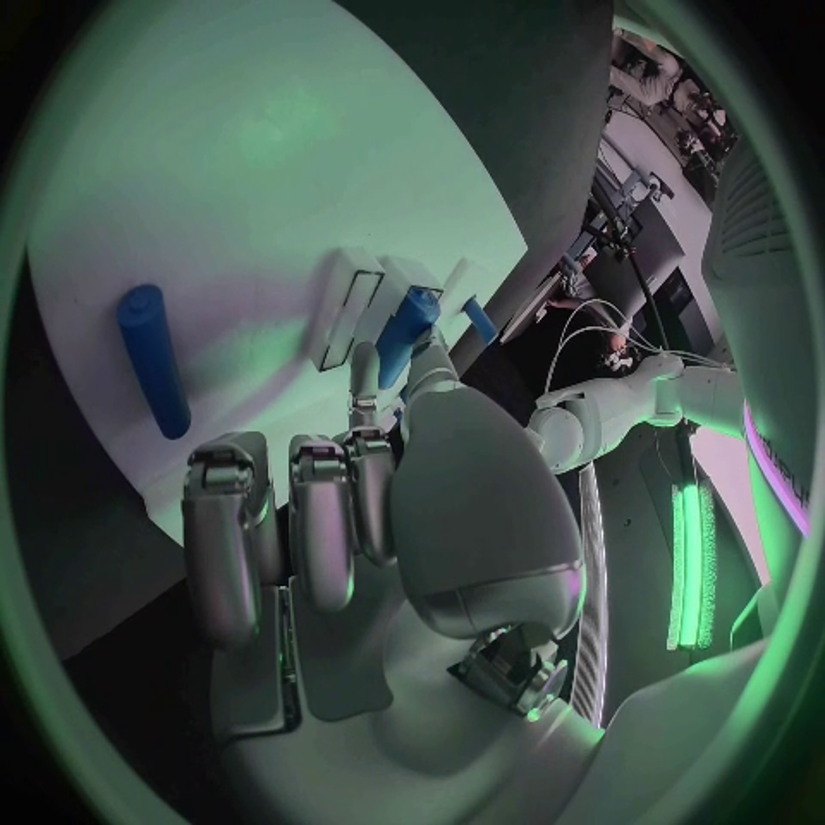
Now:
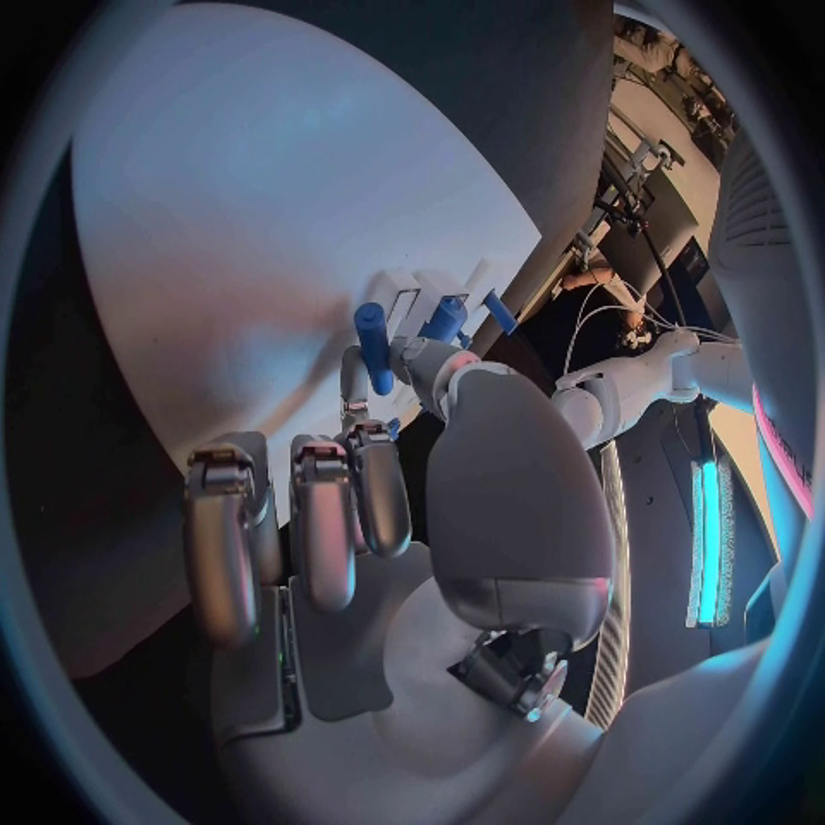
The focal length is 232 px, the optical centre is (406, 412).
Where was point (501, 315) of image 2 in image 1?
[482, 325]
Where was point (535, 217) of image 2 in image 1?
[522, 225]
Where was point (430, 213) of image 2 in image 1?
[399, 188]
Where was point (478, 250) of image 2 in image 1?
[458, 246]
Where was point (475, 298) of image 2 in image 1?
[453, 301]
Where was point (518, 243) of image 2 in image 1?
[503, 251]
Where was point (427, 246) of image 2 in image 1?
[396, 228]
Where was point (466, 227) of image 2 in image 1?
[443, 215]
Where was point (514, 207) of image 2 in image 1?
[499, 205]
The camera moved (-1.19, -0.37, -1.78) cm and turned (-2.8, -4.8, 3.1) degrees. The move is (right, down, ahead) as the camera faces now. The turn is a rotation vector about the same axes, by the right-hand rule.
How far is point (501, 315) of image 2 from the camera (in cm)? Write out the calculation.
Match in image 1: (482, 325)
Lens distortion: too large to triangulate
Depth ≈ 22.2 cm
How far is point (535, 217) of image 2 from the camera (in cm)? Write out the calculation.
Match in image 1: (522, 225)
Lens distortion: too large to triangulate
Depth ≈ 19.2 cm
